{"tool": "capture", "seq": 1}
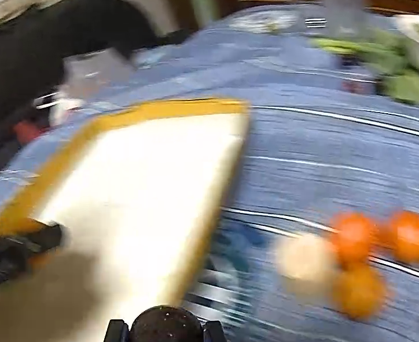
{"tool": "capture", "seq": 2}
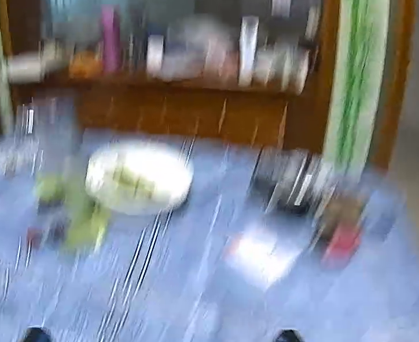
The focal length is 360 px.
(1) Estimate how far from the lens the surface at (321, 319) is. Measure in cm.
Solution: 35.9 cm
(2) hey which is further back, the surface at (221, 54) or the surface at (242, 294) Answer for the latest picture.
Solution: the surface at (221, 54)
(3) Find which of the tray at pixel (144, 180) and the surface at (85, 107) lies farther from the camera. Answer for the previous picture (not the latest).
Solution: the surface at (85, 107)
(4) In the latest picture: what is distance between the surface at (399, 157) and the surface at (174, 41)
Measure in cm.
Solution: 264.3 cm
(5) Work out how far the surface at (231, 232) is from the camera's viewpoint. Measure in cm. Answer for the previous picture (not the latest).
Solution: 26.7 cm
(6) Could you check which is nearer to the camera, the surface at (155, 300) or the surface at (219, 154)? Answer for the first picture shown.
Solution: the surface at (155, 300)
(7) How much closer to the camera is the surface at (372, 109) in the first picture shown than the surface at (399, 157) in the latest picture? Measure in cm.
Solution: 272.1 cm
